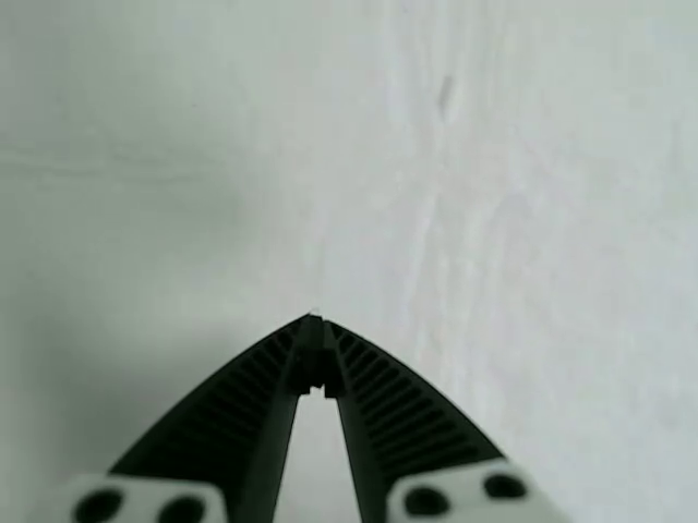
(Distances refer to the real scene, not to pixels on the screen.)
d(point 220,159, point 377,196) ... 5.5 cm.
spatial distance point 73,315 to point 388,435 ... 15.0 cm.
3D dist point 383,216 to point 605,290 ... 8.0 cm.
sensor-to-point 605,290 distance ... 17.0 cm.
